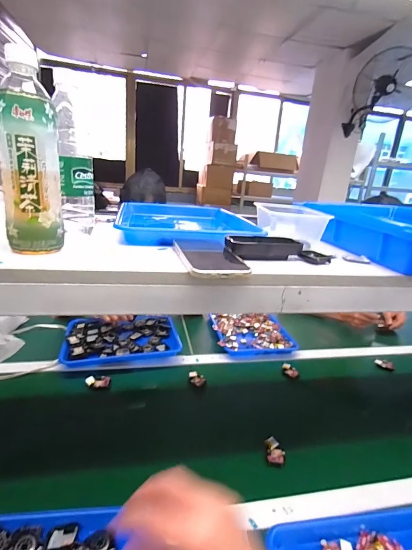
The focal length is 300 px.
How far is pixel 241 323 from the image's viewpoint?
1.075 m

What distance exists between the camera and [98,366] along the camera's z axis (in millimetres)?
827

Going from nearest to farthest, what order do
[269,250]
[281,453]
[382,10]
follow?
[269,250], [281,453], [382,10]

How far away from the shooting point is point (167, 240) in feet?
1.544

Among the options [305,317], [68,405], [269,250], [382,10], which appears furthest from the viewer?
[382,10]

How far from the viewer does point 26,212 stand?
0.352 meters

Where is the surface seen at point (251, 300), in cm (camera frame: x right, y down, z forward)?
(5.8, 3.3, 38.8)

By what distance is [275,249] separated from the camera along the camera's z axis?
0.430 meters

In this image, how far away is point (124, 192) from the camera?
1022 millimetres

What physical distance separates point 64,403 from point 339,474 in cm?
71.3

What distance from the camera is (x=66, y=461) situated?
816 mm

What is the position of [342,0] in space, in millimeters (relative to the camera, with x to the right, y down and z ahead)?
(771, -1550, 1713)

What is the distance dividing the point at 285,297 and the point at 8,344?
2.721ft

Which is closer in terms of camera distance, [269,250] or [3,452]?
[269,250]

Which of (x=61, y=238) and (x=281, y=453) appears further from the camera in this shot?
(x=281, y=453)

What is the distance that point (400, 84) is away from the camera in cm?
221.8

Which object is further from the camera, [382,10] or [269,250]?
[382,10]

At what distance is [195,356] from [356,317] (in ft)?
1.958

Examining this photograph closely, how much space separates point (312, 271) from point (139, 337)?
66.5cm

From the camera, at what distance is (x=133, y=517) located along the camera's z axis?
261 millimetres

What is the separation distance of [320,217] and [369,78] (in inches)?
95.88

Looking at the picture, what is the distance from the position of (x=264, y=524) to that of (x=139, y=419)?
1.812ft

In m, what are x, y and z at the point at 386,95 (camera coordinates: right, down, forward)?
(1.323, -1.320, 2.227)
